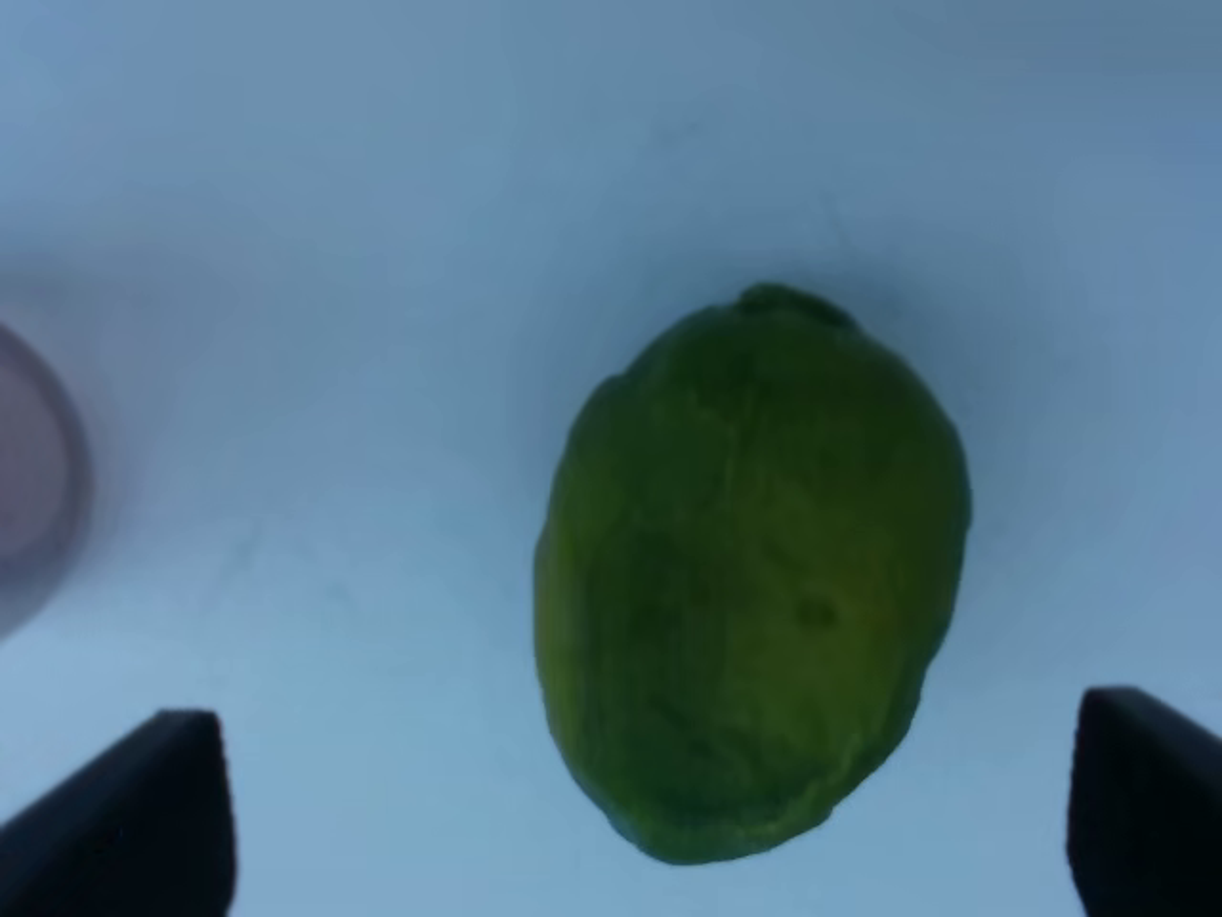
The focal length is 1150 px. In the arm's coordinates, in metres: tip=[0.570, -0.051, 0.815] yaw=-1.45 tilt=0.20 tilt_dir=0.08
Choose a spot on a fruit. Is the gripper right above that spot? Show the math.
Fruit: at (749, 554)
Where the gripper would land: (646, 700)
Gap right in the picture ≈ 0.012 m
Gap up in the picture ≈ 0.018 m
Picture right, in the arm's axes = (cos(yaw), sin(yaw)) = (cos(-1.45), sin(-1.45)) = (0.121, -0.993)
Picture up, in the arm's axes = (-sin(yaw), cos(yaw)) = (0.993, 0.121)
Move = gap right × picture right + gap up × picture up = 0.012 × (0.121, -0.993) + 0.018 × (0.993, 0.121) = (0.019, -0.010) m
Target = tip + move = (0.570, -0.051) + (0.019, -0.010) = (0.589, -0.061) m
Length of the move = √(0.019² + (-0.010)²) = 0.021 m
Lined up (within 0.02 m)? 0.021 ≥ 0.02, so no
